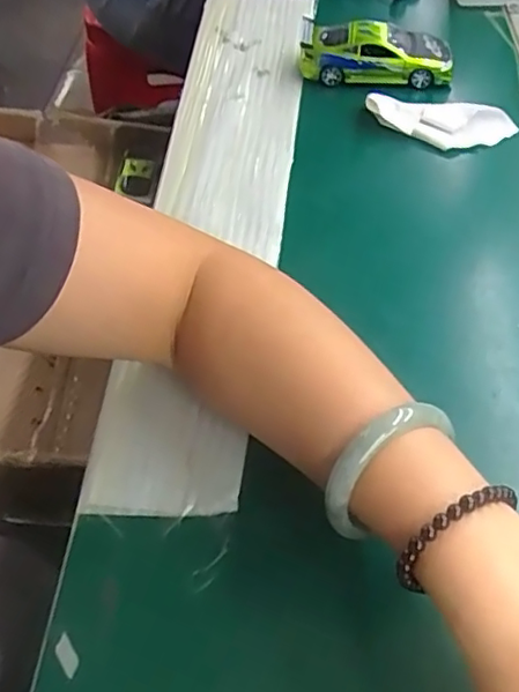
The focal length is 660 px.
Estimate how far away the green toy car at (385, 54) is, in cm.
56.7
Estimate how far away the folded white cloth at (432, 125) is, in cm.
51.9
